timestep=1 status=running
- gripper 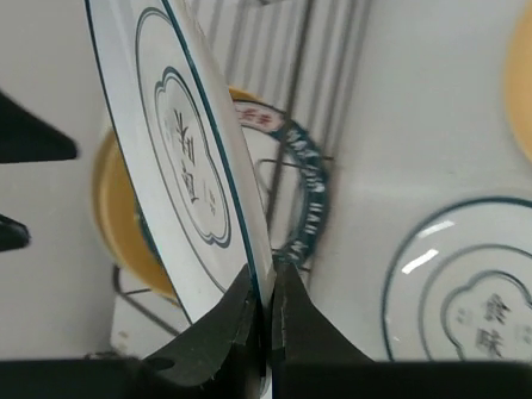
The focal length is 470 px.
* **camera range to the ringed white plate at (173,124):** 18cm
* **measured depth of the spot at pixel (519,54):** 32cm
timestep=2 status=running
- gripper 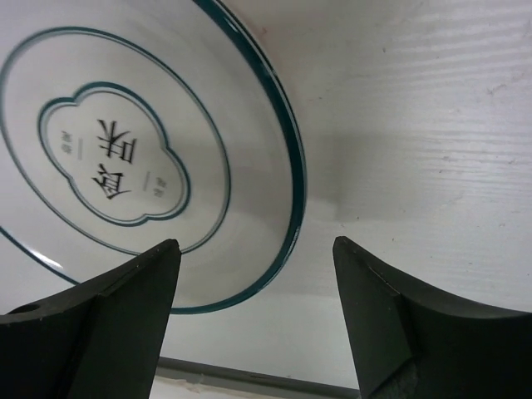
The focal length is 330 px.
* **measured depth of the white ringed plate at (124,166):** 17cm
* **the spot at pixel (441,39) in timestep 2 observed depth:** 11cm
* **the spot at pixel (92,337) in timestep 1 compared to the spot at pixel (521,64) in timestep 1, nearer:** the spot at pixel (521,64) in timestep 1
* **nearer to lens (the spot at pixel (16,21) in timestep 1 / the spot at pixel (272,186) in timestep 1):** the spot at pixel (272,186) in timestep 1
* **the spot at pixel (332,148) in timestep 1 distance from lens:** 47cm
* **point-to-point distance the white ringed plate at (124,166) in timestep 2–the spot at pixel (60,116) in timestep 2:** 4cm
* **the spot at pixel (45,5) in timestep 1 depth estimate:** 80cm
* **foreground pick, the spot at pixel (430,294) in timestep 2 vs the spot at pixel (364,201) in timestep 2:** the spot at pixel (430,294) in timestep 2
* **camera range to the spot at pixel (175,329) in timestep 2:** 25cm
